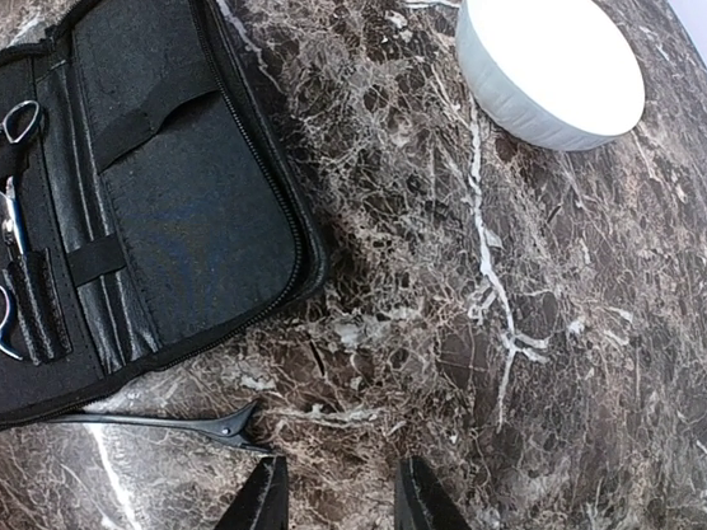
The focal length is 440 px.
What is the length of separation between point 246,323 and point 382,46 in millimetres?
187

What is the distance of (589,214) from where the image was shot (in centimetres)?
25.2

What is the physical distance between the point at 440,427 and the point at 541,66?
187mm

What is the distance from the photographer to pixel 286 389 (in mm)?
198

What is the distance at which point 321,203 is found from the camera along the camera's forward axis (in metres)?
0.219

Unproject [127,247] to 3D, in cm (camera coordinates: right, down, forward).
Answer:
(-10.7, -0.8, 18.7)

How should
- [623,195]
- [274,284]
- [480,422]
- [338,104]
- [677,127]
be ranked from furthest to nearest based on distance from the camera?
[677,127], [623,195], [338,104], [480,422], [274,284]

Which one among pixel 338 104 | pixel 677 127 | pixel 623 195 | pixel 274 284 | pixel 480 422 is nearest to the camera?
pixel 274 284

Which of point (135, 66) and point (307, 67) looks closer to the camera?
point (135, 66)

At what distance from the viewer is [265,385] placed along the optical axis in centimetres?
19.6

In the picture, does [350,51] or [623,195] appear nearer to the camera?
[350,51]

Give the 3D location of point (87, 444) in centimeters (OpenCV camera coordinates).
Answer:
(-12.9, 8.8, 17.3)

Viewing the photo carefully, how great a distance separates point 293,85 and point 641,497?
1.136 feet

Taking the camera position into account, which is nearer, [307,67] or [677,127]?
[307,67]

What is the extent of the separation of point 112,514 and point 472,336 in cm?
20.6

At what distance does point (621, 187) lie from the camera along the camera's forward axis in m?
0.264

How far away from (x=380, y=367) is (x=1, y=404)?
0.195m

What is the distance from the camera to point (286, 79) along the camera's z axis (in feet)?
0.756

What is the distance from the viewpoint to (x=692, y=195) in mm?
282

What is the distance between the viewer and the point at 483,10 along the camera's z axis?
7.36 inches

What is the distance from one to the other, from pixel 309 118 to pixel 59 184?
0.140m

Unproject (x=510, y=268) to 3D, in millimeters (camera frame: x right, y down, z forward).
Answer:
(88, 2, 233)

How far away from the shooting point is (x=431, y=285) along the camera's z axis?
0.222 meters
